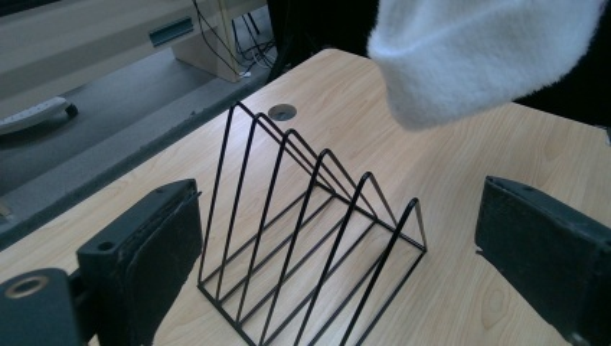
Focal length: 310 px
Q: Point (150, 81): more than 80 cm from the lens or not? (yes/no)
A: yes
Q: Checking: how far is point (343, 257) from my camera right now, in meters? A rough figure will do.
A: 0.34 m or so.
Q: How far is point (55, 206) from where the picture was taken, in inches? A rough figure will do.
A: The camera is 46 in from point (55, 206).
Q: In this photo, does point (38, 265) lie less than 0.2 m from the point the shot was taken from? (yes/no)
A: no
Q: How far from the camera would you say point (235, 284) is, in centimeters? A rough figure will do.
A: Point (235, 284) sits about 32 cm away.
